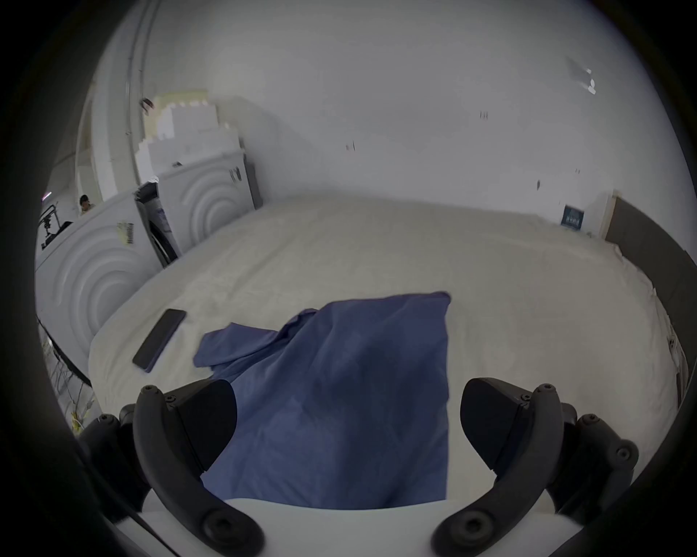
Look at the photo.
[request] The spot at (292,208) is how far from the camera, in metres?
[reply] 0.846 metres
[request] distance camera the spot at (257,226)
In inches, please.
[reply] 27.7 inches
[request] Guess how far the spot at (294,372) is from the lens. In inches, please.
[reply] 9.1 inches
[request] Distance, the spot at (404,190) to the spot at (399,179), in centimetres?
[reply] 6.2 centimetres
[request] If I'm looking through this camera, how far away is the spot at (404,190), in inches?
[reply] 37.2 inches
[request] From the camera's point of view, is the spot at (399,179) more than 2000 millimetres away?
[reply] no
